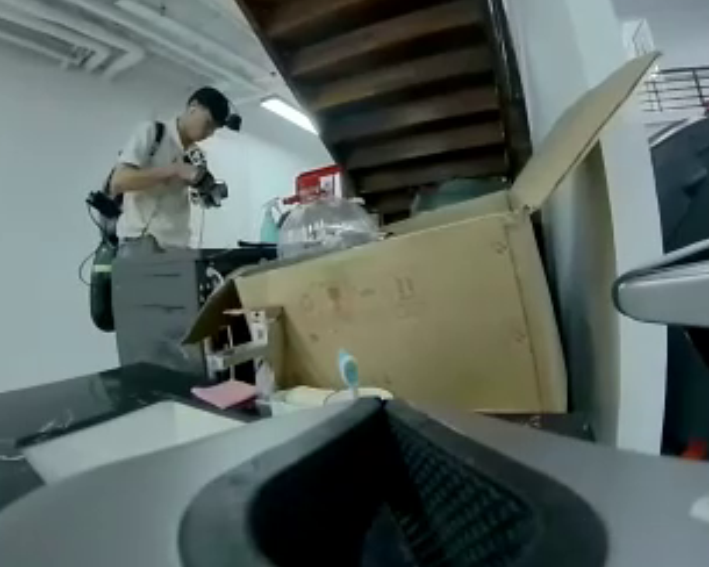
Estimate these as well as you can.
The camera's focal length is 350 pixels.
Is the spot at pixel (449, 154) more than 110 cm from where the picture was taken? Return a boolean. true
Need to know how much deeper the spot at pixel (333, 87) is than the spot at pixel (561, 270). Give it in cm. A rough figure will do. 51
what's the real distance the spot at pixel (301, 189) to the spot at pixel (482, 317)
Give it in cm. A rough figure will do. 51
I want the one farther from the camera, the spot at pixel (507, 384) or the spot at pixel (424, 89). spot at pixel (424, 89)
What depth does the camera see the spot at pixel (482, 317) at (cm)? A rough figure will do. 45
